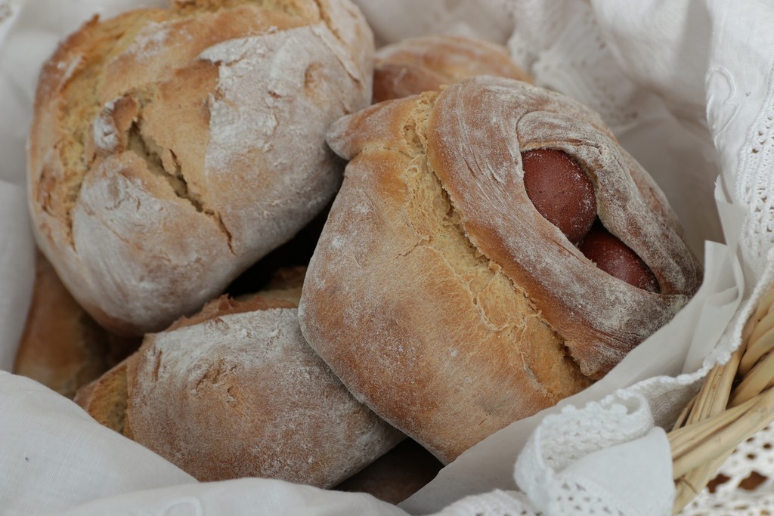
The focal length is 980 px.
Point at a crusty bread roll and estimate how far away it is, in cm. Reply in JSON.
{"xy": [481, 262], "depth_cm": 39.7}
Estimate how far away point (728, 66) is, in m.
0.410
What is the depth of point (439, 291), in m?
0.391
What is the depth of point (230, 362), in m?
0.425
